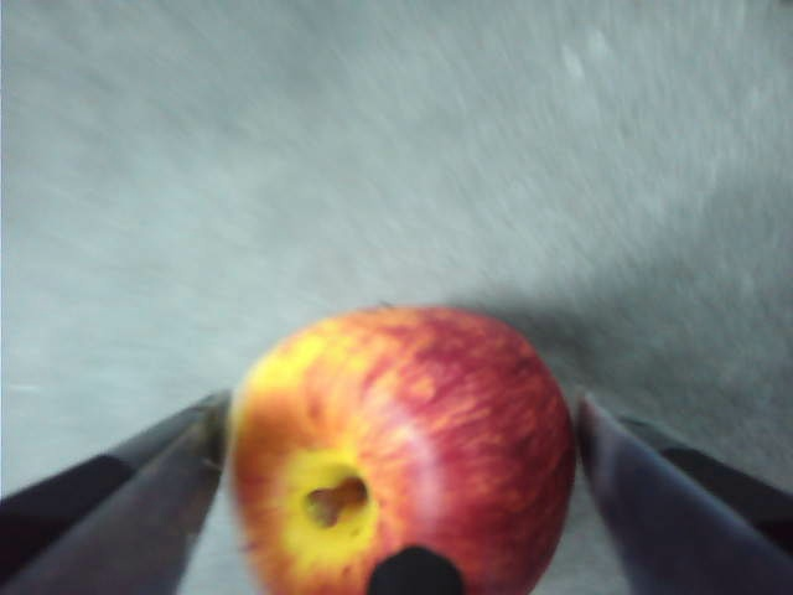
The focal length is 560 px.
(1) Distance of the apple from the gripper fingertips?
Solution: approx. 3.9 cm
